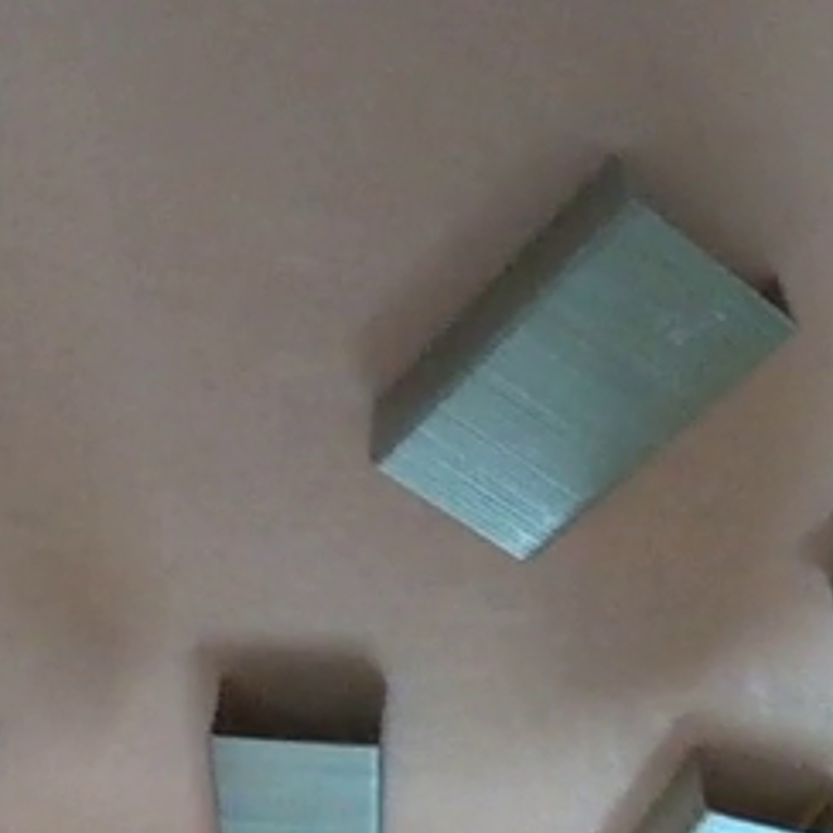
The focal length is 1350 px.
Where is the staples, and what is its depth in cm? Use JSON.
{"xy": [585, 360], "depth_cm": 7.6}
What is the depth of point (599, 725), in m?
0.101
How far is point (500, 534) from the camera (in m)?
0.084
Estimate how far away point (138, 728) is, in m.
0.104
